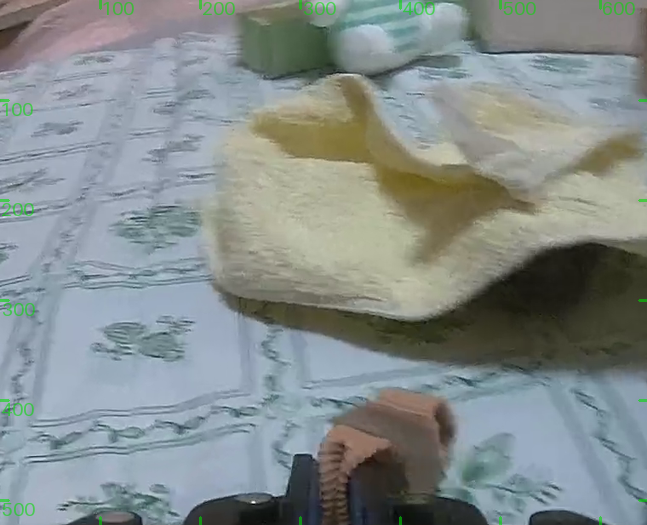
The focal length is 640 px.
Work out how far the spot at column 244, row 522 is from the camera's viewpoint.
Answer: Approximately 3.8 inches
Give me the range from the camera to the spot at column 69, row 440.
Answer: Approximately 7.8 inches
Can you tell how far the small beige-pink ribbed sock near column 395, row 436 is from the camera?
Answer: Approximately 6.1 inches
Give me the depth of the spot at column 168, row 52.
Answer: Approximately 22.3 inches
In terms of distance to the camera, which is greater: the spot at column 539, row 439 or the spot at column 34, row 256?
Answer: The spot at column 34, row 256
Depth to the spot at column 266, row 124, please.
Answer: Approximately 11.6 inches
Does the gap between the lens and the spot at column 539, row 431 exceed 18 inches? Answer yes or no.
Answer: No
